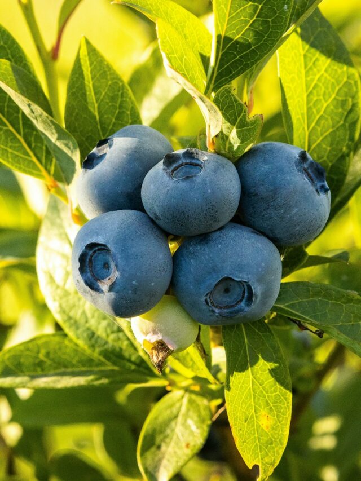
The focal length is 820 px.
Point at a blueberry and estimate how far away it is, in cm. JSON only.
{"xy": [227, 275], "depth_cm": 11.2}
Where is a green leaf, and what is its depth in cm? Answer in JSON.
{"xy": [74, 303], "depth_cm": 14.8}
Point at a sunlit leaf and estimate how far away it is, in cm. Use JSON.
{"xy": [96, 99], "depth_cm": 13.7}
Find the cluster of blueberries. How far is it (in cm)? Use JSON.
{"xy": [201, 220], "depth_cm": 11.2}
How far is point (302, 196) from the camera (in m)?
0.115
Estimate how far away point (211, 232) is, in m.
0.114
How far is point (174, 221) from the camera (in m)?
0.112
